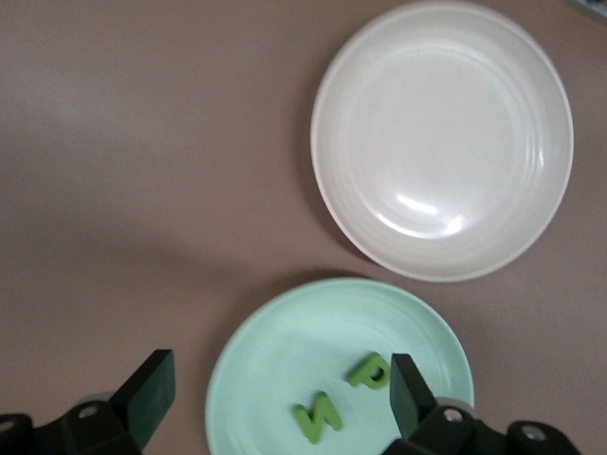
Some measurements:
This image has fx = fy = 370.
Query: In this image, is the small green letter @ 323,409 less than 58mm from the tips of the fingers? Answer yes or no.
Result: No
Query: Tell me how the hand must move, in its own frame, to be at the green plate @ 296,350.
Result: 2mm right, then 37mm down, then 111mm forward
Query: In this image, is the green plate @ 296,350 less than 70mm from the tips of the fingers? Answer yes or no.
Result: No
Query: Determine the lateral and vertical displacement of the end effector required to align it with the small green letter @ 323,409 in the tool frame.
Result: 23mm right, then 82mm down
